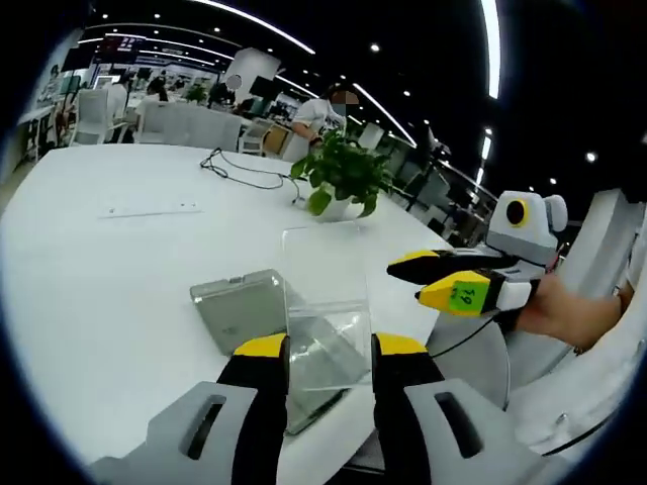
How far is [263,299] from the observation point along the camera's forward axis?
1.035ft

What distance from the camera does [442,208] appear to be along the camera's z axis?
452.2 centimetres

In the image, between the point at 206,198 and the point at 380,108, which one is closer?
the point at 206,198

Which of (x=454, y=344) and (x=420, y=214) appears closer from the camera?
(x=454, y=344)

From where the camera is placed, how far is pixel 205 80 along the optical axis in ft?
11.529

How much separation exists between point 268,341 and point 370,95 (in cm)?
556.9

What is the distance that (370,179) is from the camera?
65.4 cm

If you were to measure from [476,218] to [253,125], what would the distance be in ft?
15.376

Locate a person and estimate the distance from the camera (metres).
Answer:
(324, 112), 1.433 metres

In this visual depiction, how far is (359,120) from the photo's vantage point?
202.85 inches

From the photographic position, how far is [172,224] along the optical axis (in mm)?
368

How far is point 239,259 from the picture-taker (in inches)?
15.66

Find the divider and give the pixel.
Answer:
(326, 288)

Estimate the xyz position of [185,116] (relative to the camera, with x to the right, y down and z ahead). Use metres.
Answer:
(-0.764, -0.669, 0.804)

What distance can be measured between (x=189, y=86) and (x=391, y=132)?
5.424 meters

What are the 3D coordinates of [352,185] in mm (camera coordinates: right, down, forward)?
(78, -181, 666)

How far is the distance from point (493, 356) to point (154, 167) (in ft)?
3.400

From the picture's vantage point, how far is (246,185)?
0.706 metres

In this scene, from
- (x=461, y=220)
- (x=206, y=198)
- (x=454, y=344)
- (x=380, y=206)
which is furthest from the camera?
(x=461, y=220)

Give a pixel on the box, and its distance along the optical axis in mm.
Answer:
(254, 308), 290 mm
